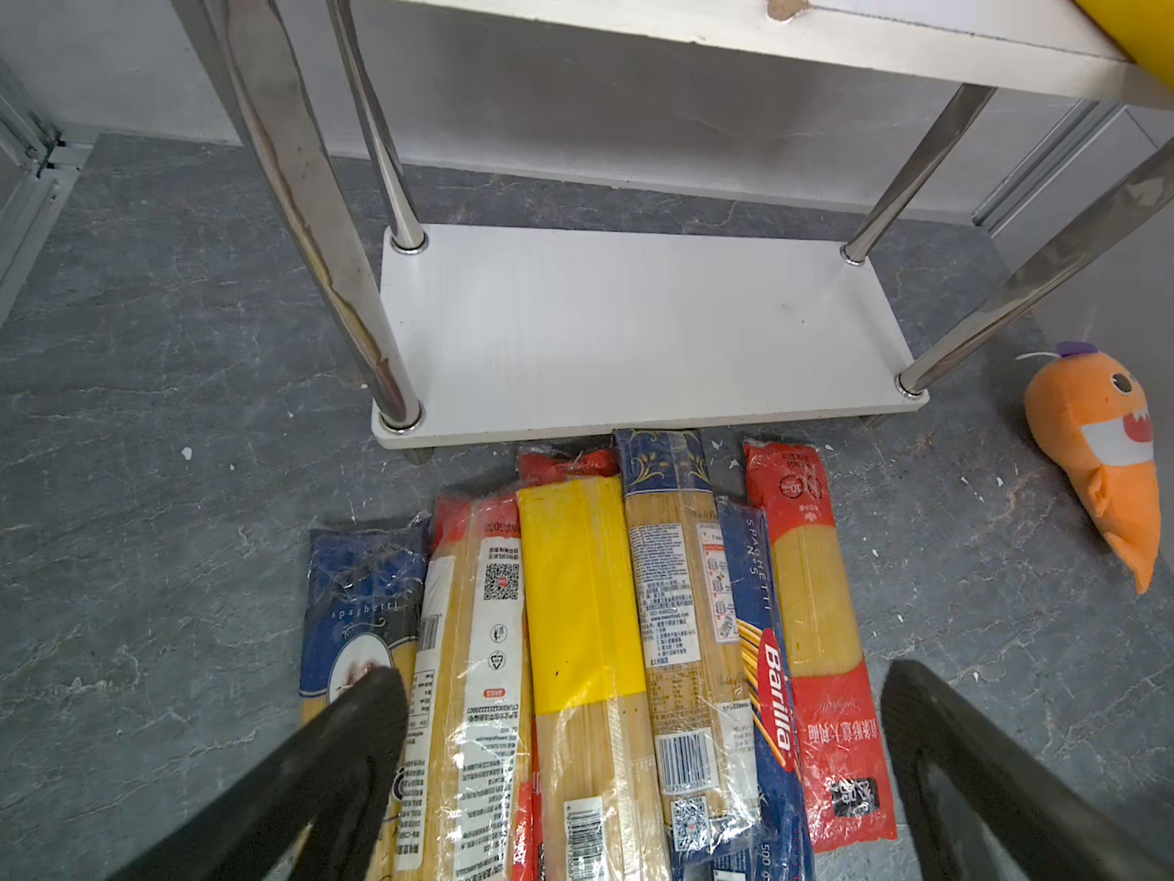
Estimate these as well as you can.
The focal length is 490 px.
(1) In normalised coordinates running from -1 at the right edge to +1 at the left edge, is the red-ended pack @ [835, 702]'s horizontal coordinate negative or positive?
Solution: negative
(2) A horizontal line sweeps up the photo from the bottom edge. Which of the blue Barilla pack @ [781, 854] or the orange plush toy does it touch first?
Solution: the blue Barilla pack
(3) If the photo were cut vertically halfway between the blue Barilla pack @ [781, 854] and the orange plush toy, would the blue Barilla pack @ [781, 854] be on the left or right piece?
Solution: left
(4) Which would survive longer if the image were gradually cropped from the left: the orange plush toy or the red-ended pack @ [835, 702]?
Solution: the orange plush toy
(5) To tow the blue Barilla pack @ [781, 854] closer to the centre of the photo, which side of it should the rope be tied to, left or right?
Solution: left
